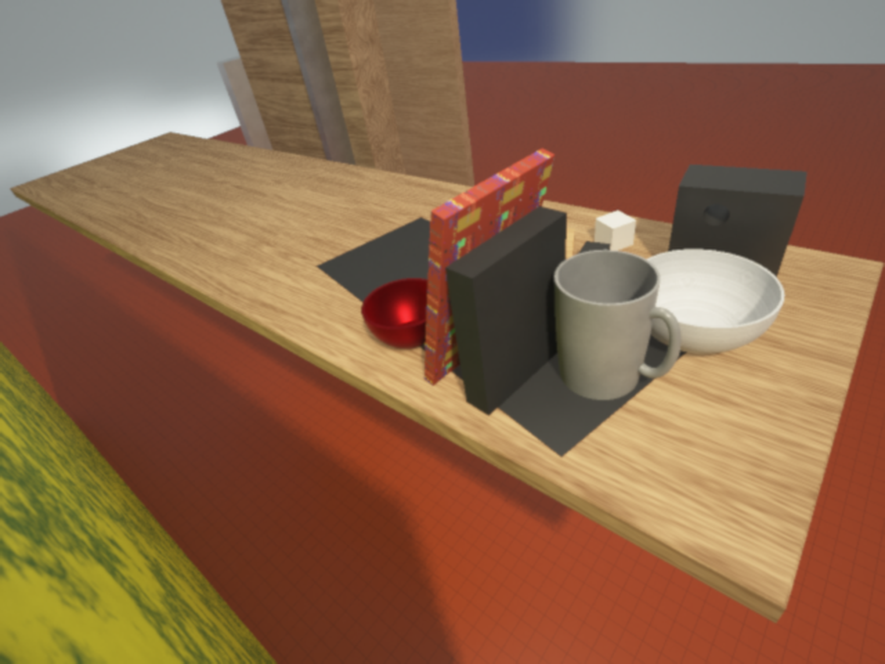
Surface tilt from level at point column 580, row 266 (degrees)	89°
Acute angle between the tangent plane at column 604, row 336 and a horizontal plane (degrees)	88°
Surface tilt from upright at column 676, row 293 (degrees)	44°
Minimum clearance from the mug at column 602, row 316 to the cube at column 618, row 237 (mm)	211 mm
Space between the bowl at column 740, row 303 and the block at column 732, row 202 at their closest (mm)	43 mm
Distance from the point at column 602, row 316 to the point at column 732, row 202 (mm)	274 mm
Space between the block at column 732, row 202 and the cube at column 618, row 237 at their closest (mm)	56 mm
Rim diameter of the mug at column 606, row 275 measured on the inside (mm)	88 mm
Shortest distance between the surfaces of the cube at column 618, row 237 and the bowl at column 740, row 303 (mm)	126 mm
